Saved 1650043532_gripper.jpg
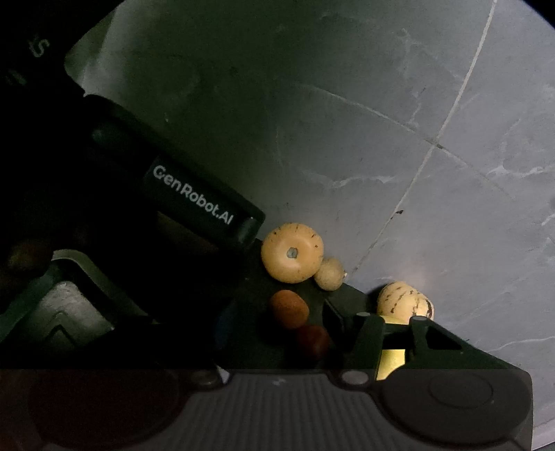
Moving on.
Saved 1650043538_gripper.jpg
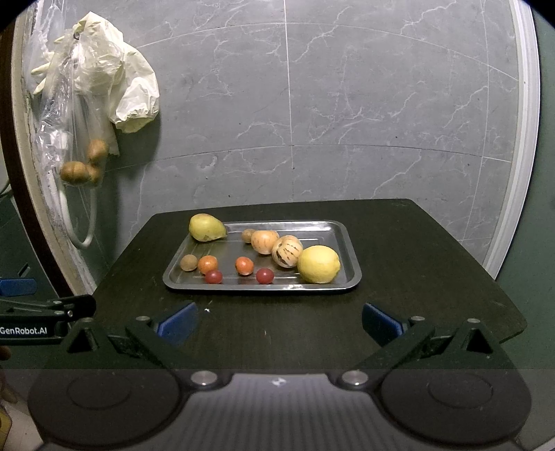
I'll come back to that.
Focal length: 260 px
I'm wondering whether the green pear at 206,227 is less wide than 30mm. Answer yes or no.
no
